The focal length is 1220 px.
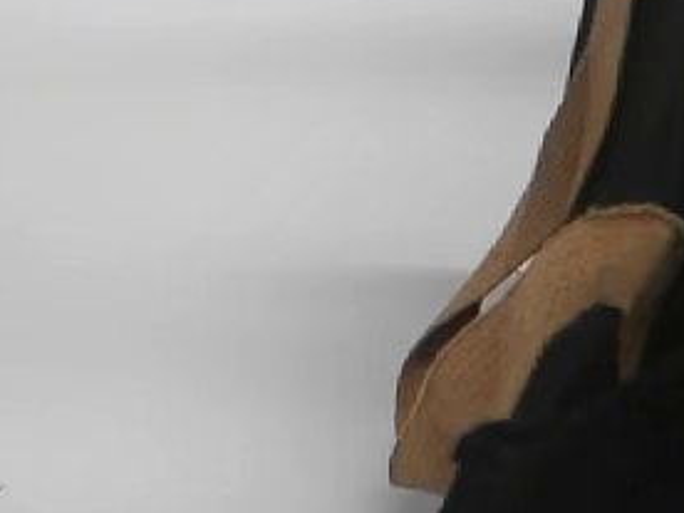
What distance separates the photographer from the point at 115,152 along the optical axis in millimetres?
540

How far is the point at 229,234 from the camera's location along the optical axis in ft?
1.572

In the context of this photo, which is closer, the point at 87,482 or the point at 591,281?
the point at 591,281

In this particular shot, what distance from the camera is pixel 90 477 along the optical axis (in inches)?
15.52

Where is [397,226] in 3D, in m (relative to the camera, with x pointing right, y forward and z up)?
(0.021, 0.461, 0.011)

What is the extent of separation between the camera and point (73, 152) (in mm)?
546

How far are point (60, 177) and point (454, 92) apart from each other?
0.174 metres

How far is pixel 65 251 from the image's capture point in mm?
492

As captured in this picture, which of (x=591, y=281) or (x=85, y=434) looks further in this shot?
(x=85, y=434)

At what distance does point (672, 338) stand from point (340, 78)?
37.5 centimetres

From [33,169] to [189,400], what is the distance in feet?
0.580

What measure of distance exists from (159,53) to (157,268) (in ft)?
0.536

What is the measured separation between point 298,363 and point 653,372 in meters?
0.244

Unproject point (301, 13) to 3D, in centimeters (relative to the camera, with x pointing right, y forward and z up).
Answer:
(-2.0, 60.1, 11.7)

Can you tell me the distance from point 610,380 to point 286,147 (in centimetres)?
34.6

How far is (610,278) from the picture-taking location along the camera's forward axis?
7.35 inches

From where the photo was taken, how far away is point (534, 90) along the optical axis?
510 mm

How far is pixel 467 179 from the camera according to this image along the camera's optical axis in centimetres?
47.4

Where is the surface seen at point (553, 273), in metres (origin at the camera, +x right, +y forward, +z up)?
(0.034, 0.193, -0.003)

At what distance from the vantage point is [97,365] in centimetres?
43.5
